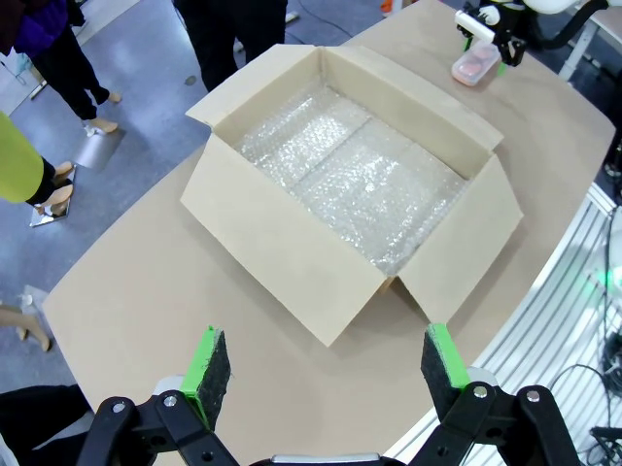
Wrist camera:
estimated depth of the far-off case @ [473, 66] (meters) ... 0.640
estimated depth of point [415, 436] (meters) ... 0.530
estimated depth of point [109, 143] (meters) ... 1.824
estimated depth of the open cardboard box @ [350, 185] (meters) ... 0.568
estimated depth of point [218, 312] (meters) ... 0.521
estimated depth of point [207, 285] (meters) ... 0.537
